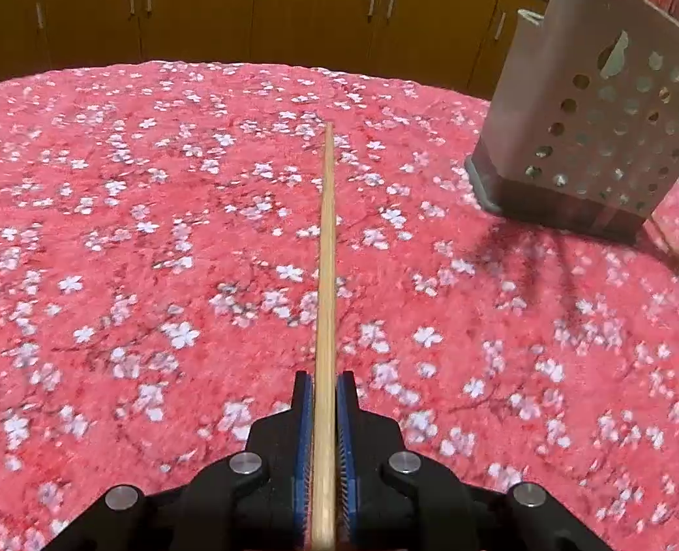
1. Which of the surface at (3, 319) and the surface at (473, 19) is at the greater distance from the camera? Reply in plain English.
The surface at (473, 19) is farther.
2. The surface at (88, 407) — depth in inches? Roughly is fine. Reply in plain English.
About 4 inches.
3. Depth estimate for the surface at (310, 171), please. [inches] Roughly is fine. Reply in plain English.
Roughly 8 inches from the viewpoint.
4. How much further from the camera does the surface at (64, 54) appear to be than the surface at (430, 214) in inches? Roughly is fine. Reply in plain English.
32 inches farther.
